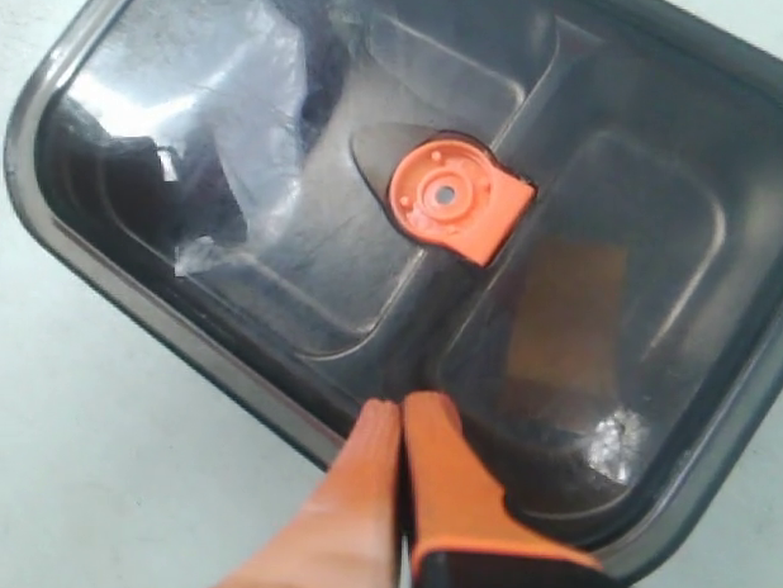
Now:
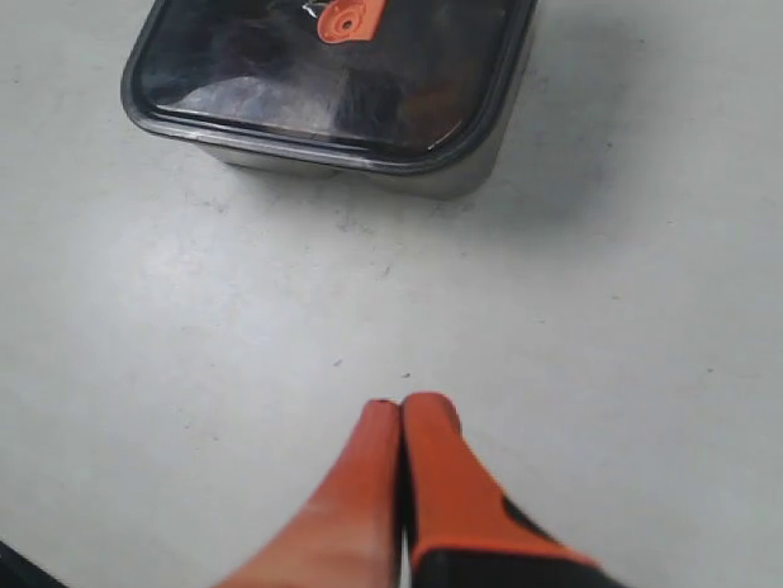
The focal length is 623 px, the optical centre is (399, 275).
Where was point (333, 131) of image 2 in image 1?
hidden
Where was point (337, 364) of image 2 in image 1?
out of view
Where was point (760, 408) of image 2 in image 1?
out of view
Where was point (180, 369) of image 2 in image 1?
[58, 551]
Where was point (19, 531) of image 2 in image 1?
out of view
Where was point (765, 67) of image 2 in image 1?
out of view
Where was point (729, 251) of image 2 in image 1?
out of view
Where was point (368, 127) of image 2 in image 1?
hidden
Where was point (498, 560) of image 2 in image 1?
on the gripper
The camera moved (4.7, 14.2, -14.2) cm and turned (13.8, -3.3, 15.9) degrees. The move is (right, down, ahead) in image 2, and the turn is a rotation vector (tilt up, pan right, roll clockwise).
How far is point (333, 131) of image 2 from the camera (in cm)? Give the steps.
Same point in image 1: hidden, so can't triangulate
Depth: about 29.2 cm
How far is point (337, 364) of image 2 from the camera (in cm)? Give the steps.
Same point in image 1: out of view, so can't triangulate
Depth: about 33.1 cm
